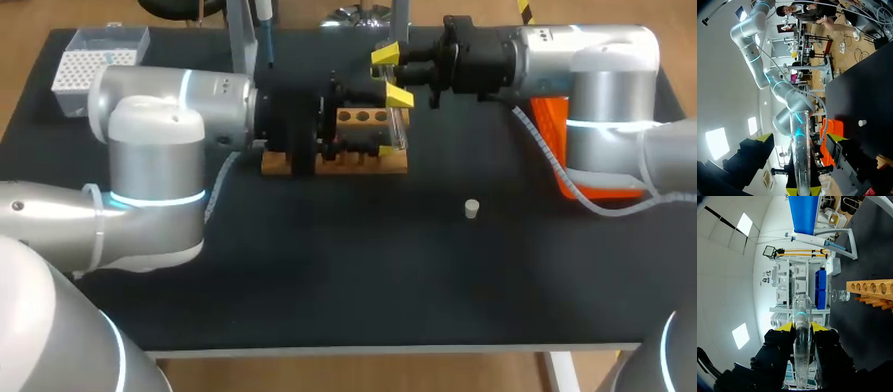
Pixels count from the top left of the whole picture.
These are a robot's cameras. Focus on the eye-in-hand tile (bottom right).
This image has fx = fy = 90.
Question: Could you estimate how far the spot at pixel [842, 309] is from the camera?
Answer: about 46 cm

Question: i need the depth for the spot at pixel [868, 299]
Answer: about 18 cm

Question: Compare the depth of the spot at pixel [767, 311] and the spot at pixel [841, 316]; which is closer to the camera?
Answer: the spot at pixel [841, 316]

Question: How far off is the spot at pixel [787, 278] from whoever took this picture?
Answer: about 183 cm

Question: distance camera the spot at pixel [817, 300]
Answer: about 212 cm

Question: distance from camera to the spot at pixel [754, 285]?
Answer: about 254 cm

